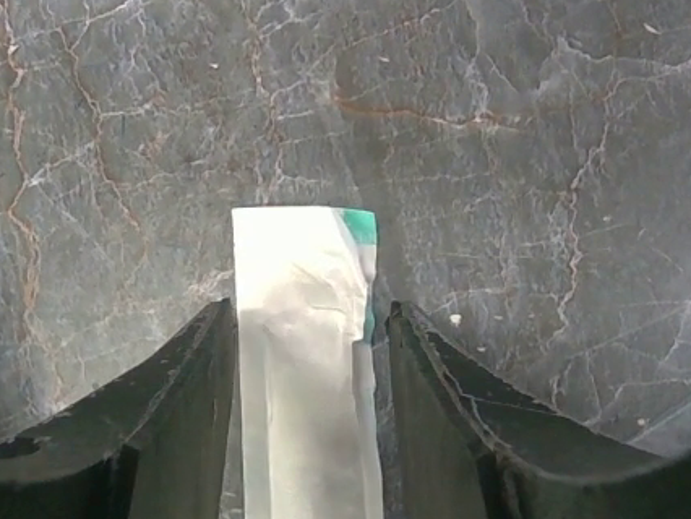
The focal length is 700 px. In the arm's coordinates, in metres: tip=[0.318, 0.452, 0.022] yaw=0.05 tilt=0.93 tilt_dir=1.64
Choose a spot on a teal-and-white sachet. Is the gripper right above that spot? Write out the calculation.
Teal-and-white sachet: at (304, 245)
Spot straight below the gripper: (311, 312)
Gap right in the picture: about -0.002 m
Gap up in the picture: about 0.015 m
Picture right, in the arm's axes = (cos(yaw), sin(yaw)) = (cos(0.05), sin(0.05)) = (0.999, 0.050)
Picture up, in the arm's axes = (-sin(yaw), cos(yaw)) = (-0.050, 0.999)
Move = gap right * picture right + gap up * picture up = -0.002 * (0.999, 0.050) + 0.015 * (-0.050, 0.999) = (-0.003, 0.015) m
New position = tip + move = (0.318, 0.452) + (-0.003, 0.015) = (0.315, 0.467) m
Distance to move = sqrt((-0.003)^2 + 0.015^2) = 0.015 m
Lined up (within 0.02 m)? 0.015 < 0.02, so yes
